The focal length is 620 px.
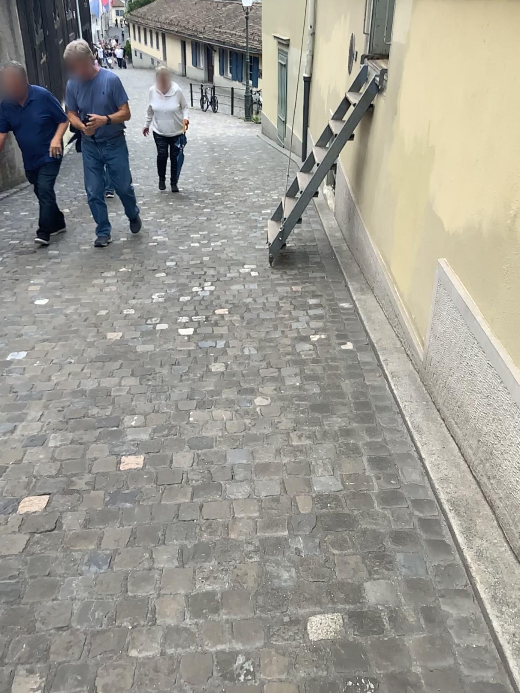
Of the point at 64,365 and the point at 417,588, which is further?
the point at 64,365

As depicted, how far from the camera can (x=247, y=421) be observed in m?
2.74

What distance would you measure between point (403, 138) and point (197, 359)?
168 centimetres

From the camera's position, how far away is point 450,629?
1693mm

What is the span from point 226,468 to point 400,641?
95 centimetres

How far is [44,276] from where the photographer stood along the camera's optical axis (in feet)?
16.0

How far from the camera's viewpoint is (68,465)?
246 cm

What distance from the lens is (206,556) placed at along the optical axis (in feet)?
6.49

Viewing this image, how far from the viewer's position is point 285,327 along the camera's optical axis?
3.77 metres

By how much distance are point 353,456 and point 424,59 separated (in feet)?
6.57

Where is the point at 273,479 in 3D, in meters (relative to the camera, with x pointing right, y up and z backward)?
(0.05, -0.50, -2.34)

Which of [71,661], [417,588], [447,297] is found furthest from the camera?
[447,297]

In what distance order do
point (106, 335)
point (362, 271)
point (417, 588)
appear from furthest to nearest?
point (362, 271), point (106, 335), point (417, 588)

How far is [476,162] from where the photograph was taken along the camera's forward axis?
2.25 m

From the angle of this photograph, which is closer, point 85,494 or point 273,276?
point 85,494

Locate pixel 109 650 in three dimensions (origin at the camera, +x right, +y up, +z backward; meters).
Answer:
(-0.39, -0.79, -1.65)

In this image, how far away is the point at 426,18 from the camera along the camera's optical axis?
300 centimetres

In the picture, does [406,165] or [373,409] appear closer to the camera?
[373,409]

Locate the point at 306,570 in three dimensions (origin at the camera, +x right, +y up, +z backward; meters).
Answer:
(0.14, -0.68, -1.91)

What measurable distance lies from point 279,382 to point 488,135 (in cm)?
148

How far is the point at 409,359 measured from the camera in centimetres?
312

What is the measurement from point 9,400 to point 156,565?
1417 millimetres

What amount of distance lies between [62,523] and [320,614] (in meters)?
0.93
